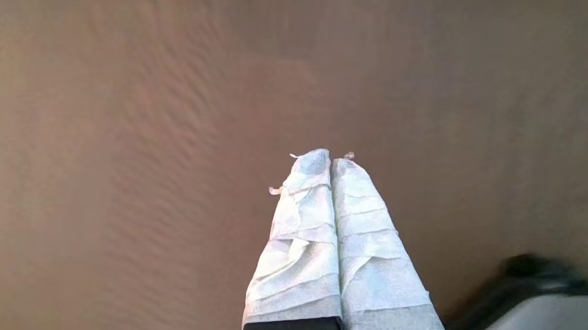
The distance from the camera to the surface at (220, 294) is 0.632 m.
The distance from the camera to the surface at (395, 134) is 0.659 m.
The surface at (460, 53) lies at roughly 0.668 m from the camera.
